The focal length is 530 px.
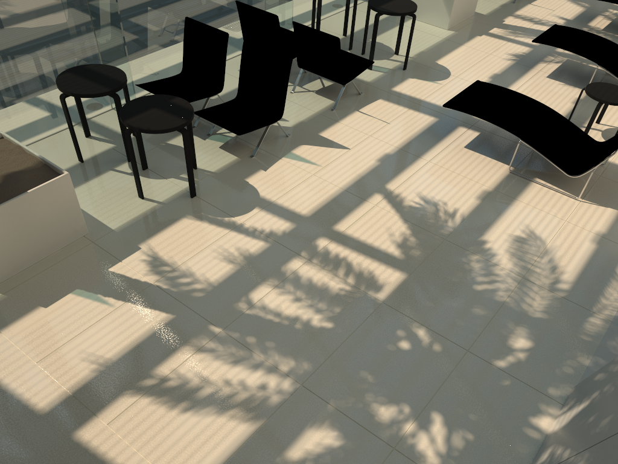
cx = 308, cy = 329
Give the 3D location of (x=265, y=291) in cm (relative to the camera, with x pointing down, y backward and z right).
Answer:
(-33, -457, -38)

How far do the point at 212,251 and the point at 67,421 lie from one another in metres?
1.99

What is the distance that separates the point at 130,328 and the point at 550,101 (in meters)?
6.47

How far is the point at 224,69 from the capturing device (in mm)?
6192

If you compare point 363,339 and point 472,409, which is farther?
point 363,339

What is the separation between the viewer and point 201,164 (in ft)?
19.0

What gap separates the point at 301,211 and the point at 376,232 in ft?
2.61

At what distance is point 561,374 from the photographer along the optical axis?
4154mm

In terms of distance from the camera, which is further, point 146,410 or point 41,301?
point 41,301

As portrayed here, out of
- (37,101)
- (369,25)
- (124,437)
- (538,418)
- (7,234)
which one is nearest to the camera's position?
(124,437)

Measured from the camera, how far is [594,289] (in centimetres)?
482

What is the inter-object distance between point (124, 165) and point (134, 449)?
11.3 ft

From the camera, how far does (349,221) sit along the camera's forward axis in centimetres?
527

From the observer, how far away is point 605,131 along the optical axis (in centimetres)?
681

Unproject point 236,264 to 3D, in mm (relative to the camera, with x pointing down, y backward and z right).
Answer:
(-589, -4767, -659)

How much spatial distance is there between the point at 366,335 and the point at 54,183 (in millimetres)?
2883

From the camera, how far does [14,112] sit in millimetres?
5535

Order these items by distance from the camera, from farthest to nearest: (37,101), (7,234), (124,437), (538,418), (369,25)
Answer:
1. (369,25)
2. (37,101)
3. (7,234)
4. (538,418)
5. (124,437)

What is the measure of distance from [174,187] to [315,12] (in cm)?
452

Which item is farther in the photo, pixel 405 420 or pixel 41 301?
pixel 41 301

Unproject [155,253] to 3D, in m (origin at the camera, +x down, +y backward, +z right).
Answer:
(-0.70, -4.80, -1.40)

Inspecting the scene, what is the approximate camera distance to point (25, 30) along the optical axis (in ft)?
17.1

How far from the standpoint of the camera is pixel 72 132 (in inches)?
213
